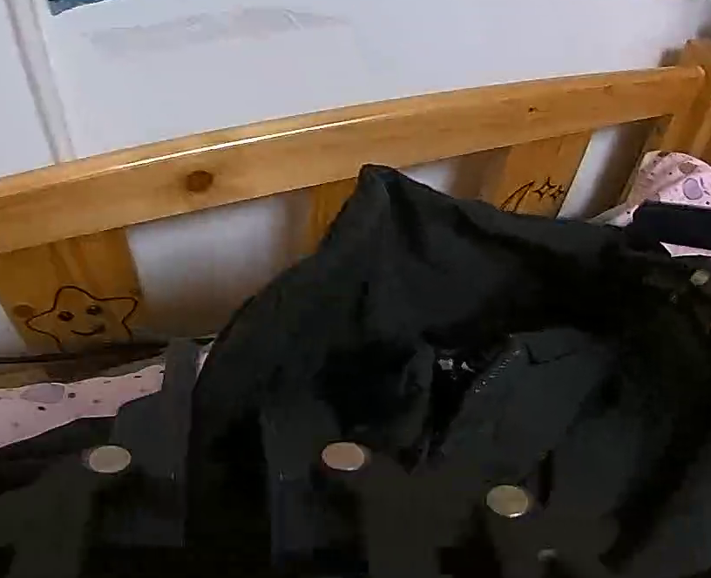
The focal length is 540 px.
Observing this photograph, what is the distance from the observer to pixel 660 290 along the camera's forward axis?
179 mm

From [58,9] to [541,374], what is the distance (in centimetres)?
33.3

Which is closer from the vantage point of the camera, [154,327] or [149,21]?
[149,21]

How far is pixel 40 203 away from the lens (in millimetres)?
304

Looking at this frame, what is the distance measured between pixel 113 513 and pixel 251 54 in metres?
0.349

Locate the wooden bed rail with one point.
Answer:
[195, 162]

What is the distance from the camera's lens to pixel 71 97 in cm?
31.9

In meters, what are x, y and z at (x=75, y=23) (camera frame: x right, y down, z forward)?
(-0.173, -0.169, 0.278)

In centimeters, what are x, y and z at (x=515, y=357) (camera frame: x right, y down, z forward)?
(5.7, 2.5, 18.5)

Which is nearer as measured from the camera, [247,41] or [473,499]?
[473,499]

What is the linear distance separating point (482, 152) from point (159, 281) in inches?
12.20

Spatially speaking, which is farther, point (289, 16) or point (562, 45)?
point (562, 45)

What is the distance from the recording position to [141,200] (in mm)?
338

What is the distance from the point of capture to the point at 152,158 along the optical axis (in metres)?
0.321

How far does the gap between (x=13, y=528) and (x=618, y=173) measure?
26.98 inches

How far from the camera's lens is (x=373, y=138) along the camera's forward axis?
1.246 ft

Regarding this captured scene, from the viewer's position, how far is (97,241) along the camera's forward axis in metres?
0.354

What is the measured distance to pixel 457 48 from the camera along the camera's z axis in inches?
16.65

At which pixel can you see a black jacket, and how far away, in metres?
[404,310], 0.175 metres
